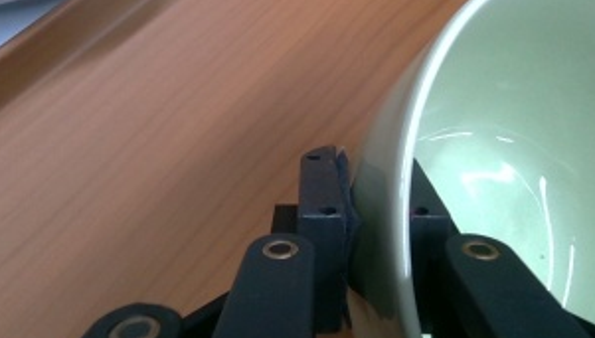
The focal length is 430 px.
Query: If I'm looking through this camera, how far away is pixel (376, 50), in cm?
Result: Estimated at 17.0 cm.
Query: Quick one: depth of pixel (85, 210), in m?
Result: It's roughly 0.129 m from the lens.
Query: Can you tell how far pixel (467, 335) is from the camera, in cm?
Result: 6.1 cm from the camera.
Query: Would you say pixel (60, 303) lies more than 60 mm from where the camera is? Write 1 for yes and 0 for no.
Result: 1
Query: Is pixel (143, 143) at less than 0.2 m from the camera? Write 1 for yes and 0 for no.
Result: 1
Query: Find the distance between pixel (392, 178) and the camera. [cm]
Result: 7.5 cm, roughly.
